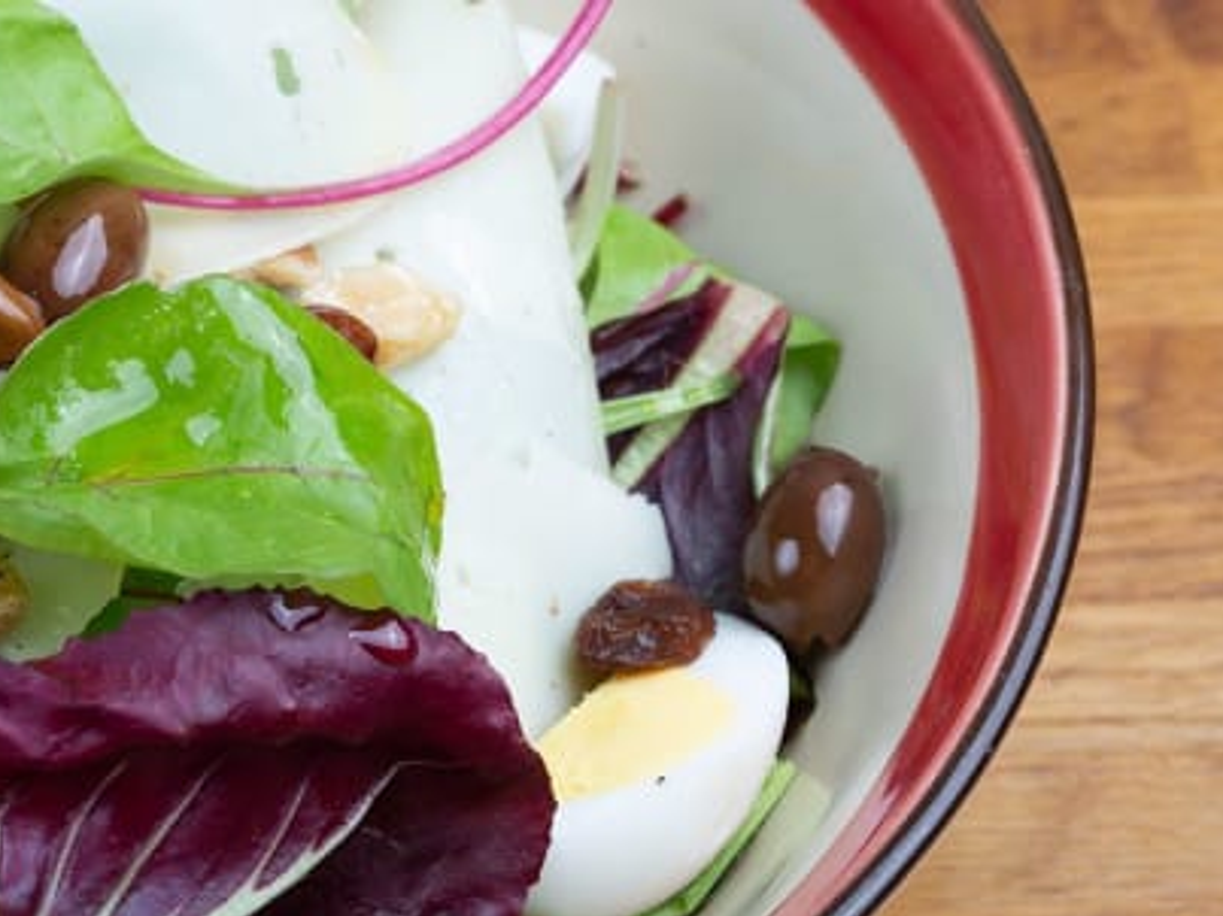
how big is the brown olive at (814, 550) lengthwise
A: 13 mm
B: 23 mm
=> B
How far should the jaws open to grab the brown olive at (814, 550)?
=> 15 mm.
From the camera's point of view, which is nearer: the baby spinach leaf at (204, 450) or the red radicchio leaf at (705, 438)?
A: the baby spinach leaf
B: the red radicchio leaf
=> A
